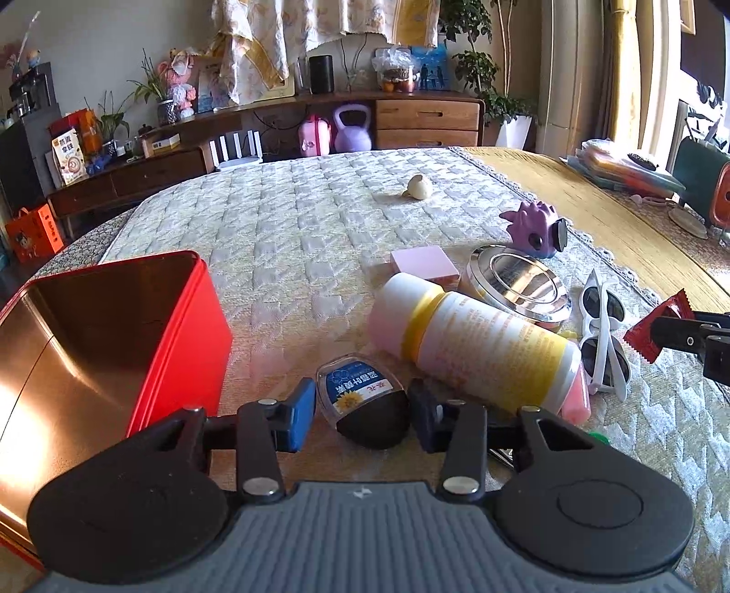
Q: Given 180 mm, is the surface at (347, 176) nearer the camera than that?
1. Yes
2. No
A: 2
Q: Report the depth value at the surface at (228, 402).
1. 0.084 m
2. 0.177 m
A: 2
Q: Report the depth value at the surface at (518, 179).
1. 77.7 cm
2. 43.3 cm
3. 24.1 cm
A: 2
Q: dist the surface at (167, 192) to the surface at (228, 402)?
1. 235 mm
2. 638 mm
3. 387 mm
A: 3
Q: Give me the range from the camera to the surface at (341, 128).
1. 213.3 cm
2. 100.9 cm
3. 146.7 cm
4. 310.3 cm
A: 3
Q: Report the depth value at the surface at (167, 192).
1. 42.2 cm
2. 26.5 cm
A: 1
